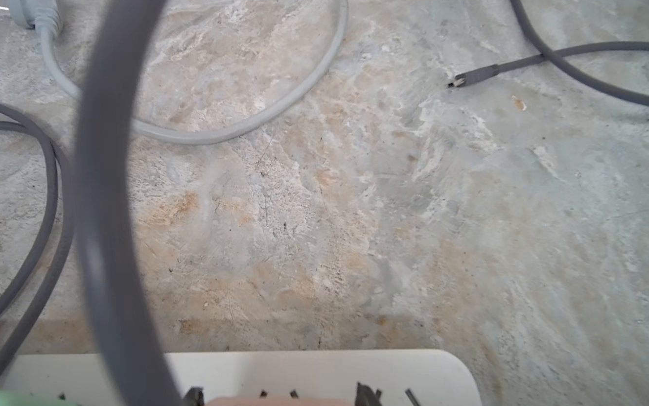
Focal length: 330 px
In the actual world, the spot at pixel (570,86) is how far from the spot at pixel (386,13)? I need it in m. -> 0.128m
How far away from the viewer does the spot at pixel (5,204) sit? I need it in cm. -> Somewhere near 14.7cm.
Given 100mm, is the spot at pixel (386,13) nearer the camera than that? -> No
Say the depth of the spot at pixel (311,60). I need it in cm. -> Estimated at 22.3cm.
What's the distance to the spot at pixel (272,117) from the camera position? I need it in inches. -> Close to 7.7in.
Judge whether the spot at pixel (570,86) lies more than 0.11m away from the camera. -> Yes
